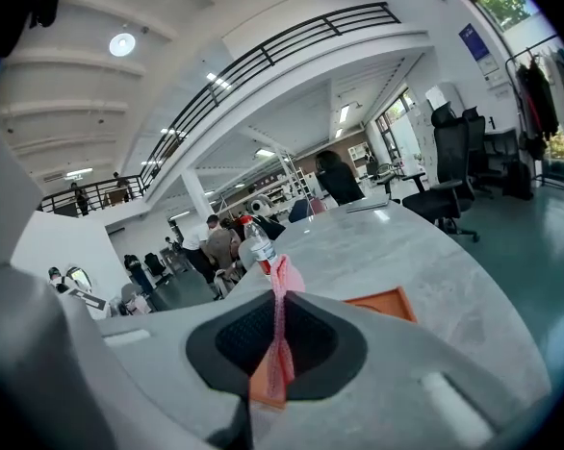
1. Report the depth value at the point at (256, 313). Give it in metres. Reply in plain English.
Somewhere near 0.08 m.
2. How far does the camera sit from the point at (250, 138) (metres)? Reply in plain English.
Somewhere near 3.32 m.
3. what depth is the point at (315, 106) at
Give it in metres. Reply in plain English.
2.79 m or so.
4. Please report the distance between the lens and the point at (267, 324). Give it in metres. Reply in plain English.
It's 0.09 m away.
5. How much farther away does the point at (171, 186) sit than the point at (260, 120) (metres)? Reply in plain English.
It's 0.47 m deeper.
